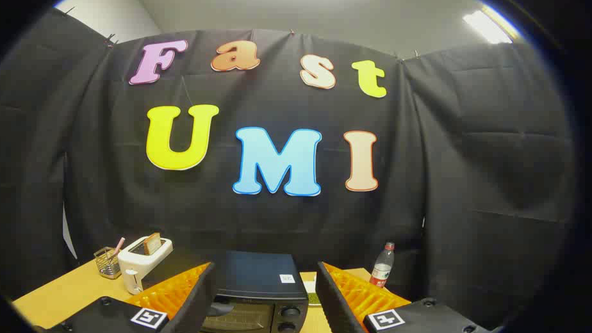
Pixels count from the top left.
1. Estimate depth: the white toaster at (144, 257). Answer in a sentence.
It's about 36.9 cm away.
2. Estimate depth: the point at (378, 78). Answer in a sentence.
It's about 95.6 cm away.
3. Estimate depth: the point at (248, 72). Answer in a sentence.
It's about 80.0 cm away.
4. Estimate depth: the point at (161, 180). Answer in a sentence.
It's about 66.6 cm away.
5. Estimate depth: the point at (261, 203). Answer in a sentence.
It's about 75.7 cm away.
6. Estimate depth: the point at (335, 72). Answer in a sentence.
It's about 90.7 cm away.
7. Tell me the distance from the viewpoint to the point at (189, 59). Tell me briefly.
73.6 cm or so.
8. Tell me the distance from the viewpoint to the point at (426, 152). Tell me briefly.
Around 86.4 cm.
